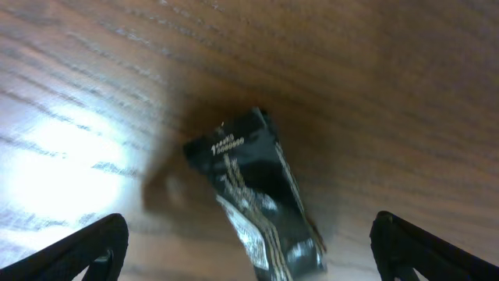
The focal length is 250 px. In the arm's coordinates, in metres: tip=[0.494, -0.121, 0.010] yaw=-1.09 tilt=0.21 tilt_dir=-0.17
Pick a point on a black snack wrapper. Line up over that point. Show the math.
Black snack wrapper: pixel (236, 155)
Going straight down, the gripper lands at: (246, 230)
Error right in the image ~ -0.004 m
Error up in the image ~ 0.030 m
Image right, in the arm's axes = (cos(yaw), sin(yaw)) = (cos(-1.09), sin(-1.09)) = (0.462, -0.887)
Image up, in the arm's axes = (-sin(yaw), cos(yaw)) = (0.887, 0.462)
Move = error right * image right + error up * image up = -0.004 * (0.462, -0.887) + 0.030 * (0.887, 0.462) = (0.025, 0.017) m
New position = tip + move = (0.494, -0.121) + (0.025, 0.017) = (0.519, -0.104) m
Length of the move = sqrt(0.025**2 + 0.017**2) = 0.030 m
Lined up before moving (within 0.02 m)? 0.030 >= 0.02, so no
